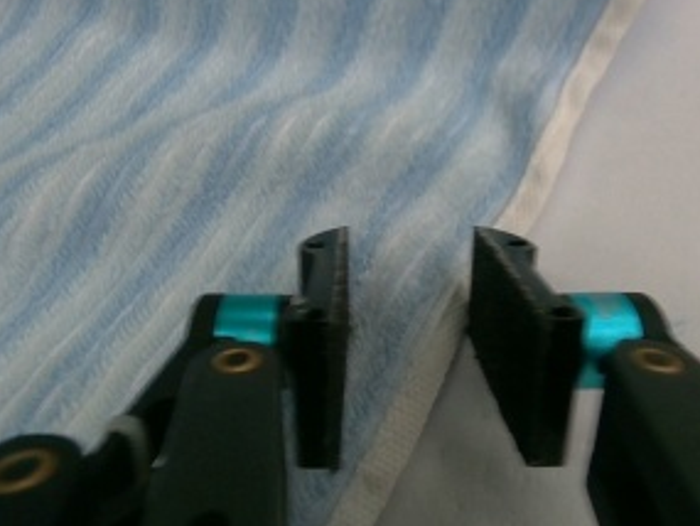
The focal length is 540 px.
[request] How far apart are the hem seen at (573, 109) and the mat seen at (195, 173) in real space, point to point?
[reply] approx. 0.085m
[request] how far apart the spot at pixel (381, 126) and the towel seen at (82, 119)
[reply] approx. 0.078m
[request] Which object lies further away from the lens, the spot at pixel (504, 384) or the towel seen at (82, 119)?
[reply] the towel seen at (82, 119)
[request] Work out how far the mat seen at (195, 173) is from the camera's viewpoint.
[reply] approx. 0.118m
[request] What's the depth of the hem seen at (573, 109) in this frame?
[reply] approx. 0.118m
[request] Camera distance of the spot at pixel (381, 126)?
[reply] approx. 0.118m
